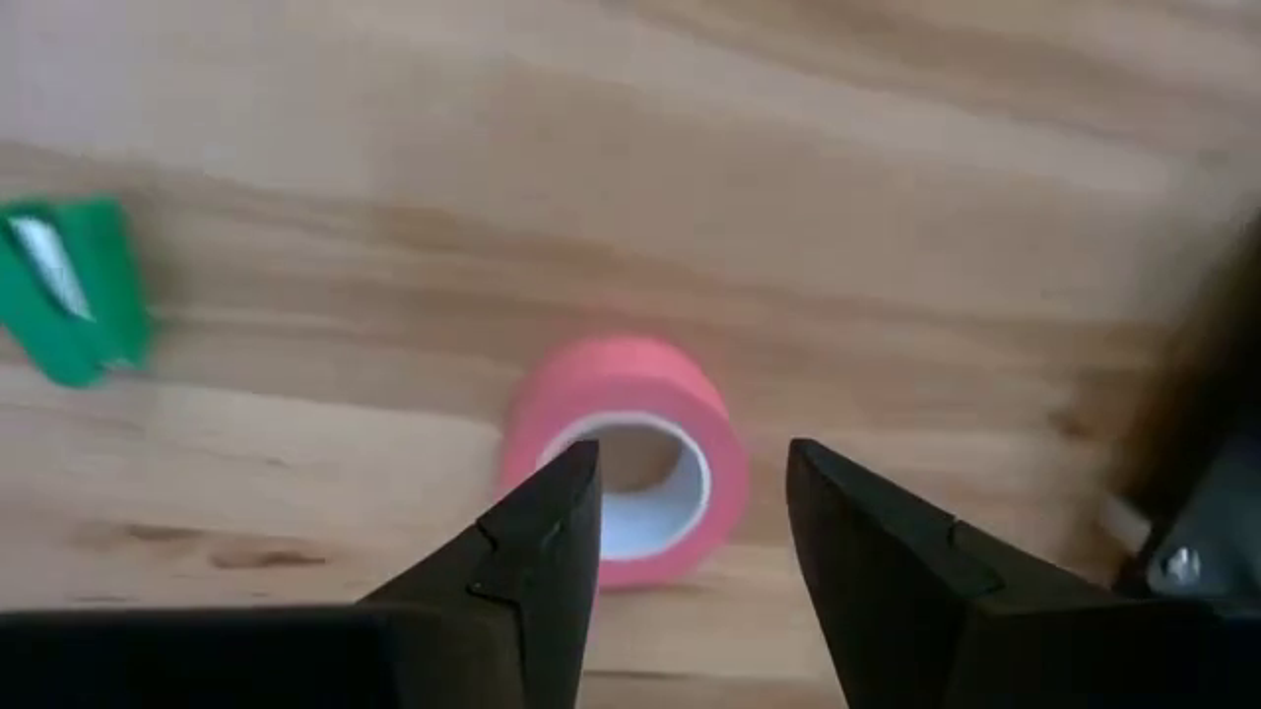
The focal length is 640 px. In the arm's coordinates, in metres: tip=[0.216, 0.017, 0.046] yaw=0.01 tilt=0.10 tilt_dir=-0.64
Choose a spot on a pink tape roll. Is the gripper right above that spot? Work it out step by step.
Pink tape roll: pixel (615, 381)
Spot straight below the gripper: (662, 323)
Error right in the image ≈ -0.013 m
Error up in the image ≈ -0.007 m
Image right, in the arm's axes = (cos(yaw), sin(yaw)) = (cos(0.01), sin(0.01)) = (1.000, 0.010)
Image up, in the arm's axes = (-sin(yaw), cos(yaw)) = (-0.010, 1.000)
Move = error right * image right + error up * image up = -0.013 * (1.000, 0.010) + (-0.007) * (-0.010, 1.000) = (-0.013, -0.007) m
Goal = tip + move = (0.216, 0.017) + (-0.013, -0.007) = (0.203, 0.010) m
Distance to move = sqrt((-0.013)^2 + (-0.007)^2) = 0.015 m
Lined up (within 0.02 m)? 0.015 < 0.02, so yes
